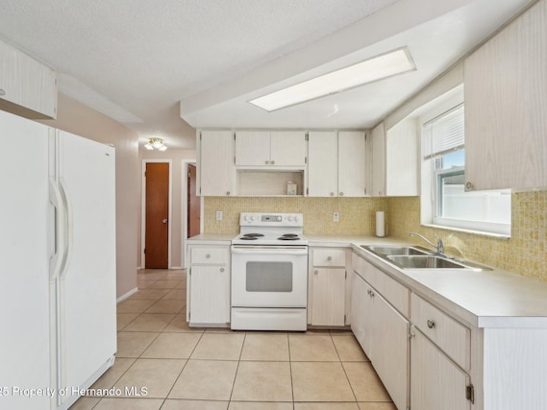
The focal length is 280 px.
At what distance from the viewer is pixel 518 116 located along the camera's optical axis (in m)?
1.14

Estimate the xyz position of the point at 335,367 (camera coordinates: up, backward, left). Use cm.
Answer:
(-124, -215, -48)

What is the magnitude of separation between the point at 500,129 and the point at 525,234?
24.2 inches

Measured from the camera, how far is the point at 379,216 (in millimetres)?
3132

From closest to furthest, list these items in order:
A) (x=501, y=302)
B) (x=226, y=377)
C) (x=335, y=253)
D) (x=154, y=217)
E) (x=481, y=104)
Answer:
(x=501, y=302), (x=481, y=104), (x=226, y=377), (x=335, y=253), (x=154, y=217)

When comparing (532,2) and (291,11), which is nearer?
(532,2)

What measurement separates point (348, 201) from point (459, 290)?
7.09 ft

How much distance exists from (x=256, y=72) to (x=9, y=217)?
66.4 inches

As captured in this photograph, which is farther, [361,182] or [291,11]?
[361,182]

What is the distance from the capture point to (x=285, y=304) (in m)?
2.72

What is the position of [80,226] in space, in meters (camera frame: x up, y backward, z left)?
(-0.13, -1.79, 1.19)

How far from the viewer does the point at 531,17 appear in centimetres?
108

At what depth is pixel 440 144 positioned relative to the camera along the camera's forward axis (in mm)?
2264

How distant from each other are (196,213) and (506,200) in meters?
5.04

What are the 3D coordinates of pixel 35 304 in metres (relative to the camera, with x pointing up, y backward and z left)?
(-0.50, -1.46, 1.20)

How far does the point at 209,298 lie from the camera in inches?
110

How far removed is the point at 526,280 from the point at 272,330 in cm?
206

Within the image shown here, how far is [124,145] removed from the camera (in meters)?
3.66

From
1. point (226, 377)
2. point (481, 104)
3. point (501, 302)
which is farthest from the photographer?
point (226, 377)

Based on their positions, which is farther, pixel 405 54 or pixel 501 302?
pixel 405 54

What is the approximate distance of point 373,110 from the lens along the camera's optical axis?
2481mm

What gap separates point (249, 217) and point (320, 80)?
176 centimetres

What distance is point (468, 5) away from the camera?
1155 mm
